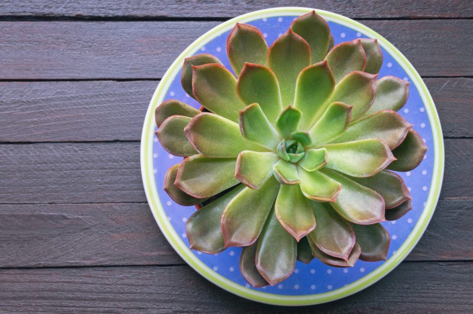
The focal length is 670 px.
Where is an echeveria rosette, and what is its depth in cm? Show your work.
Pixel: (290, 151)
Edges: (191, 56), (388, 243)
Size in pixels = sqrt((388 - 191)^2 + (243 - 56)^2) = 272 px
Actual size ≈ 15.6 cm
Depth = focal length * actual size / size in pixels = 670 * 15.6 / 272 = 38.4 cm
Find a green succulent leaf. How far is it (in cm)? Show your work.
Pixel: (218, 137)
Edges: (185, 126), (266, 151)
Size in pixels = sqrt((266 - 185)^2 + (151 - 126)^2) = 85 px
Actual size ≈ 4.8 cm
Depth = focal length * actual size / size in pixels = 670 * 4.8 / 85 = 37.8 cm
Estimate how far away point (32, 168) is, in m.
0.51
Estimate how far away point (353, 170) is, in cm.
37.3
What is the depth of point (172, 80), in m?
0.46
